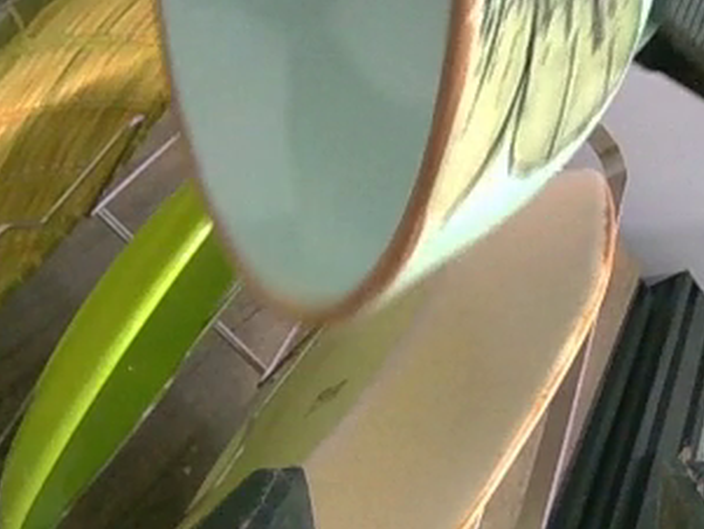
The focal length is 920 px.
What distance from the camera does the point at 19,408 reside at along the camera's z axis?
337 millimetres

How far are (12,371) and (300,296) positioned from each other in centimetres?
24.2

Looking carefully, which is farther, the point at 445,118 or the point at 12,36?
the point at 12,36

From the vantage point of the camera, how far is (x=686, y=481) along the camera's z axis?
84 mm

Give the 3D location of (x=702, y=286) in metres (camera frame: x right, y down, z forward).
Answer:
(0.300, 0.020, 0.756)

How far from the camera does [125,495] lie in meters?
0.350

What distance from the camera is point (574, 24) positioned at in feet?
0.327

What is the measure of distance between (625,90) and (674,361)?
21.3cm

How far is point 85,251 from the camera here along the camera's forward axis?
378 mm

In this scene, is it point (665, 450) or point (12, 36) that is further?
point (665, 450)

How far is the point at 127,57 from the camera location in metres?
0.299

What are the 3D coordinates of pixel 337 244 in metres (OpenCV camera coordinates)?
(-0.002, -0.003, 0.131)

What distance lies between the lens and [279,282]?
13.1 cm

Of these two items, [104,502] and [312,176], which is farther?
[104,502]

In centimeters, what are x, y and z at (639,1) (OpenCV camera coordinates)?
(3.7, -3.4, 11.3)

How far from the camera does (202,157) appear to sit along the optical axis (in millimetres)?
148

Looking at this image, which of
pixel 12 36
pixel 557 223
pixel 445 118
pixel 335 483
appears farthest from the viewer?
pixel 557 223

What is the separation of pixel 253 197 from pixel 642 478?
0.500m

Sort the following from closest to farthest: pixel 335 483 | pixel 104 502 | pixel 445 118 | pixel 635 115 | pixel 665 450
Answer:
pixel 445 118 → pixel 335 483 → pixel 104 502 → pixel 665 450 → pixel 635 115

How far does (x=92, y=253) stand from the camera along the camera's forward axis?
380 millimetres

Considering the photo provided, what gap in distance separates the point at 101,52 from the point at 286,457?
137 millimetres

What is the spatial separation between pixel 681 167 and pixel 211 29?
2.047ft

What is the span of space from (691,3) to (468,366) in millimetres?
97
